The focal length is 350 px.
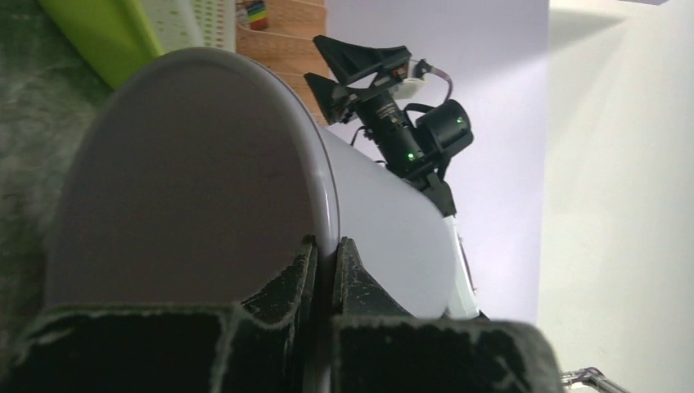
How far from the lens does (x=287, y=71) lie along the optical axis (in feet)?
2.600

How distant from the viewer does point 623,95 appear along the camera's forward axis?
3.414ft

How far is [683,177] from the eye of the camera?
1105mm

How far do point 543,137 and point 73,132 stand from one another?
1.055 meters

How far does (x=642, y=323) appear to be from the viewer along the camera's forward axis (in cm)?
119.8

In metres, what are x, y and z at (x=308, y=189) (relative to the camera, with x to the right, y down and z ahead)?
(-0.014, -0.003, 0.130)

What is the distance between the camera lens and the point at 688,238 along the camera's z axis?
1.146 metres

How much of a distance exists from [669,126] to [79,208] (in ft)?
4.781

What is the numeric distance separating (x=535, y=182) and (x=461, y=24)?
482 millimetres

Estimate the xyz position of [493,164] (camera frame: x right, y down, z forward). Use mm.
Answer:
(409, -96, 975)

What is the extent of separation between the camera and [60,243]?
0.198 metres

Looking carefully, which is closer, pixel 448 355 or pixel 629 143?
pixel 448 355

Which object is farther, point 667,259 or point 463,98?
point 667,259

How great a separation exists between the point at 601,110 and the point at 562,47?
0.228m

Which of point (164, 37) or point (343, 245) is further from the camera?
point (164, 37)

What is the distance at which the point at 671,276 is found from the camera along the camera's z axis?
1.173m

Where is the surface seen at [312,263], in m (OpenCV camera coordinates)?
(-0.010, 0.020, 0.108)

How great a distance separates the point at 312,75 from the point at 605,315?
1.259m

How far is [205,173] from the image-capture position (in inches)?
7.62

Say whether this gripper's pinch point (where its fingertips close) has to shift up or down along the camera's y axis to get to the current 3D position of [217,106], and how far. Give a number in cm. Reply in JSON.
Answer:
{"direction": "up", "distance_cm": 6.3}

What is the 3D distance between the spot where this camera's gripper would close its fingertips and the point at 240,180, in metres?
0.070

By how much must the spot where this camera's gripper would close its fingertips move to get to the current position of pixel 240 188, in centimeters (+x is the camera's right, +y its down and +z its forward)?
(-5.1, -2.3, 4.1)

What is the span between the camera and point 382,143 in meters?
0.495

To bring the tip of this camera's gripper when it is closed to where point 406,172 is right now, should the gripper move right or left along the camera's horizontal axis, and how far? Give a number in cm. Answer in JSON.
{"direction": "right", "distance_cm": 9.0}

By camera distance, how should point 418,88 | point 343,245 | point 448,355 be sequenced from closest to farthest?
point 448,355, point 343,245, point 418,88

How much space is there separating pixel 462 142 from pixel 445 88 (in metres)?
0.455

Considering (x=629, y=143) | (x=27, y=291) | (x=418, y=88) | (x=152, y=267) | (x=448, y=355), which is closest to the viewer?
(x=448, y=355)
